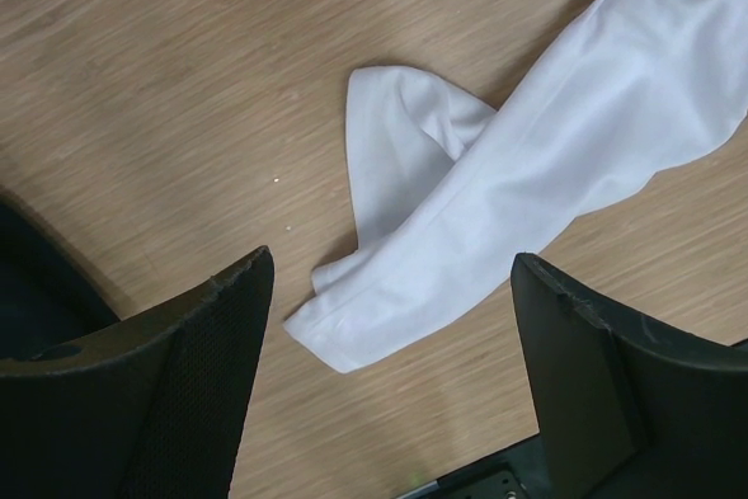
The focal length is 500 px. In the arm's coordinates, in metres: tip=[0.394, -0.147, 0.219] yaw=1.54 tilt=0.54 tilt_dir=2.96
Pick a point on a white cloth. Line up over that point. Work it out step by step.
White cloth: at (699, 26)
Spot straight below the gripper: (372, 123)
Offset right in the image ≈ 0.204 m
Offset up in the image ≈ 0.064 m
Image right, in the arm's axes = (cos(yaw), sin(yaw)) = (cos(1.54), sin(1.54)) = (0.031, 1.000)
Image up, in the arm's axes = (-sin(yaw), cos(yaw)) = (-1.000, 0.031)
Move = offset right * image right + offset up * image up = 0.204 * (0.031, 1.000) + 0.064 * (-1.000, 0.031) = (-0.058, 0.206) m
Target = tip + move = (0.394, -0.147) + (-0.058, 0.206) = (0.336, 0.059) m
Length of the move = sqrt((-0.058)^2 + 0.206^2) = 0.214 m
Lined up before moving (within 0.02 m)? 0.214 >= 0.02, so no
